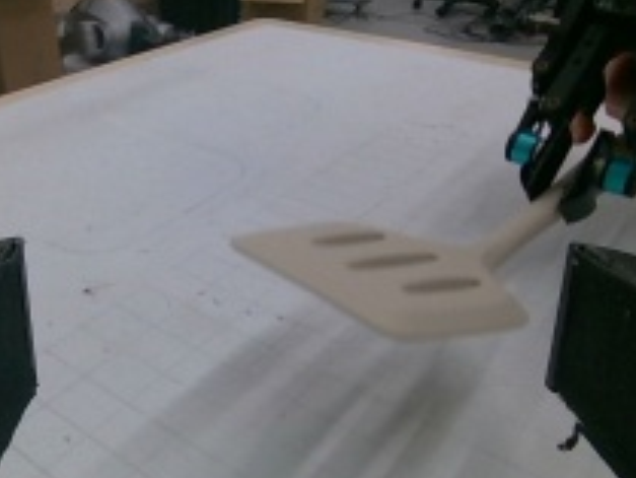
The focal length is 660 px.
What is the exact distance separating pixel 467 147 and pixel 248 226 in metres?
0.188

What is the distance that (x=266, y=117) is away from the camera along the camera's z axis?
1.639 feet

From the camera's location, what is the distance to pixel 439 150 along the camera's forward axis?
46.4cm

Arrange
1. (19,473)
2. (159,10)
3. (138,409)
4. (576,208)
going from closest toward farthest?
(19,473) → (138,409) → (576,208) → (159,10)

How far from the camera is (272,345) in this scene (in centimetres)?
27.2

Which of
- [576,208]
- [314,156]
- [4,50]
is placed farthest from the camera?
[4,50]

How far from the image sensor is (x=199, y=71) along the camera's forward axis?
1.942 ft

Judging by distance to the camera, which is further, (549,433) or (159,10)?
(159,10)

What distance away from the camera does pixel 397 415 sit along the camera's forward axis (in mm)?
246

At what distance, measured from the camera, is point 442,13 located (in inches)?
144.01

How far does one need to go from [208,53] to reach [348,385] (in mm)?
472

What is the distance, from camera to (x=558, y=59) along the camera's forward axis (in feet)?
1.102

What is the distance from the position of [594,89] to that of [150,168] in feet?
0.821

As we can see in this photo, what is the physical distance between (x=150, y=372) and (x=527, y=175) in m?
0.197

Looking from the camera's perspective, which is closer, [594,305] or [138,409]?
[594,305]

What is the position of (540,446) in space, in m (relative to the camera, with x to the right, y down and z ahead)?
(0.075, 0.072, 0.240)

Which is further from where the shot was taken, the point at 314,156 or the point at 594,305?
the point at 314,156

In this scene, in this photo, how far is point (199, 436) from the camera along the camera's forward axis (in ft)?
0.745

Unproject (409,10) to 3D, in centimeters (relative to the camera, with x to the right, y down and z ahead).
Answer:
(49.5, -127.7, 380.4)

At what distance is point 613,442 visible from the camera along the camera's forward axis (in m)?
0.095

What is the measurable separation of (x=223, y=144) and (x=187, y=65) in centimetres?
19.0

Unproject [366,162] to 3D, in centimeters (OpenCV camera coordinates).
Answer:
(3.0, -4.9, 43.7)

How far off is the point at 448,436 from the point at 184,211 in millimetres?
193
